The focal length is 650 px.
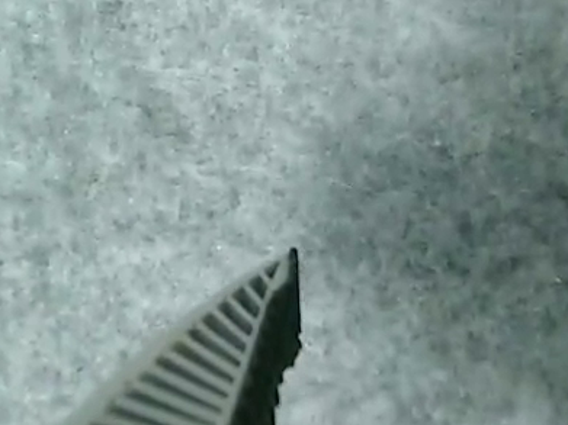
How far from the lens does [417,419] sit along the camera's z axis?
0.469ft

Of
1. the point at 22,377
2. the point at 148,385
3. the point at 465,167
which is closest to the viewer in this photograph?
the point at 148,385

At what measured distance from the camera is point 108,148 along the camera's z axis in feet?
0.495

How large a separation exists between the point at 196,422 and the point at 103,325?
7.3cm

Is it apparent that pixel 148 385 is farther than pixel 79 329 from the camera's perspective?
No

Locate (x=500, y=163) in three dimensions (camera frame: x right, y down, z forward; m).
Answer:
(0.046, -0.010, 0.136)

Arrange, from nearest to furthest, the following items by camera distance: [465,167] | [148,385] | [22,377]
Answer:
[148,385], [465,167], [22,377]

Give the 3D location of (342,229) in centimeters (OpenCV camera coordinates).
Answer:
(1.3, 0.4, 14.3)

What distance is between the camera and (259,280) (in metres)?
0.118

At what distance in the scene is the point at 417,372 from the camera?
0.142 metres

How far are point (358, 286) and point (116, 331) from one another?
0.055 m

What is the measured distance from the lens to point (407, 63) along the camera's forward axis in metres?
0.138

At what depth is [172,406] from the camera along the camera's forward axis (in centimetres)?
9.1

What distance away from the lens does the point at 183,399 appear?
3.61 inches

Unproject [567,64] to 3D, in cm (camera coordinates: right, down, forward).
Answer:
(6.0, -3.1, 13.2)

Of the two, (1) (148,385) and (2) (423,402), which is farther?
(2) (423,402)

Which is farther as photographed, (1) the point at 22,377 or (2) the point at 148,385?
(1) the point at 22,377

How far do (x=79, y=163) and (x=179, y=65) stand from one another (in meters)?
0.032

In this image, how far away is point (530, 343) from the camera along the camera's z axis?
0.138 m

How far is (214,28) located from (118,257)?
55mm

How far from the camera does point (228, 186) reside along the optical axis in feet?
0.481

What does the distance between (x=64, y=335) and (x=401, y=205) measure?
3.19 inches

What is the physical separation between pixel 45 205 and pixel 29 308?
24 millimetres
